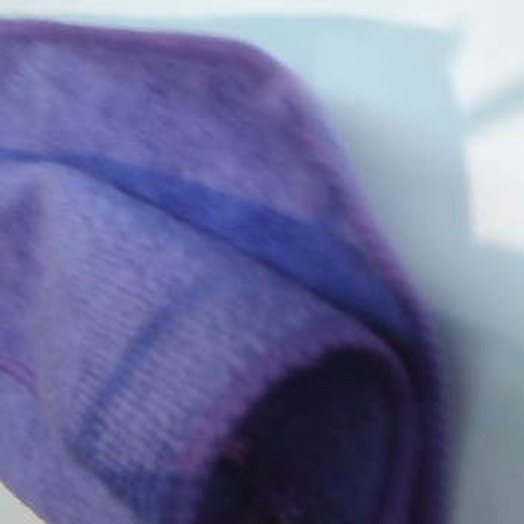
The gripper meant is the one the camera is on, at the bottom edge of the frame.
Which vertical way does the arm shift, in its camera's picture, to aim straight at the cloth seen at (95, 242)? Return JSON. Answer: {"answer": "up"}
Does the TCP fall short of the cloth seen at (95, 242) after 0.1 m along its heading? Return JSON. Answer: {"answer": false}
